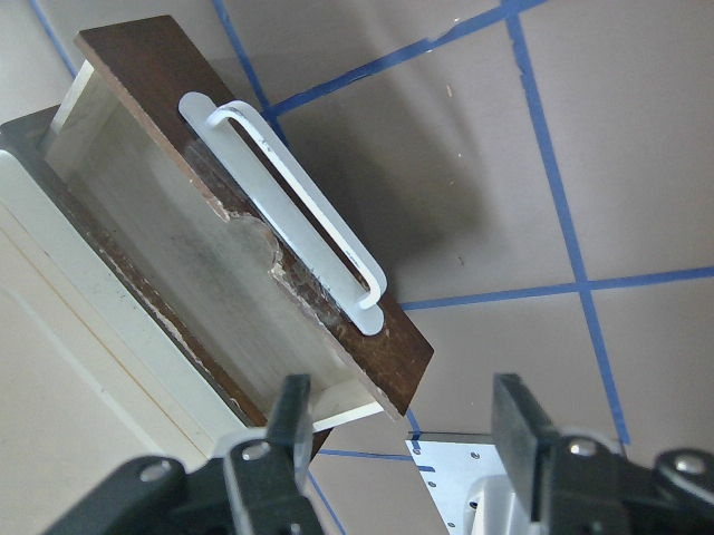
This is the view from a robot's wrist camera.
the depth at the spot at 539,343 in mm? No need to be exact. That's 505 millimetres.
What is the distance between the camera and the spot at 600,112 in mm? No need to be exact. The depth is 373 millimetres.
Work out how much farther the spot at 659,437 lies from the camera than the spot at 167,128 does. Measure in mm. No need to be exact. Something like 190 millimetres.
